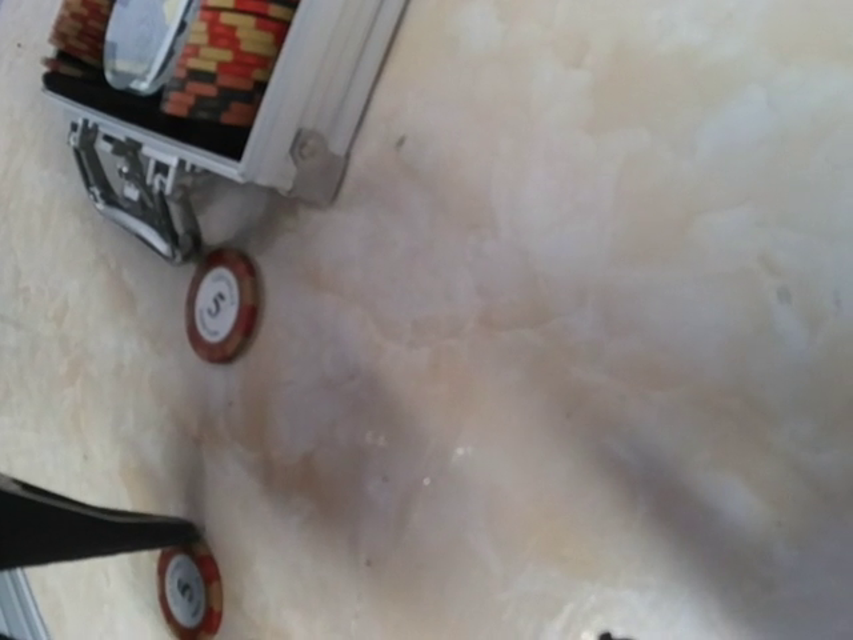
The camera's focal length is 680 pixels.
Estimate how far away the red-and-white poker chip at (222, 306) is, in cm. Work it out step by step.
Real span ≈ 3.9 cm
Endpoints: (222, 250), (222, 363)
Span in the image = 363 − 250 = 113 px
Distance = focal length × real span ÷ span in the image = 680 × 3.9 ÷ 113 = 23.5 cm
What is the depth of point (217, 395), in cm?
22.6
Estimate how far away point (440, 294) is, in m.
0.170
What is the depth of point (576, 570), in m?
0.138
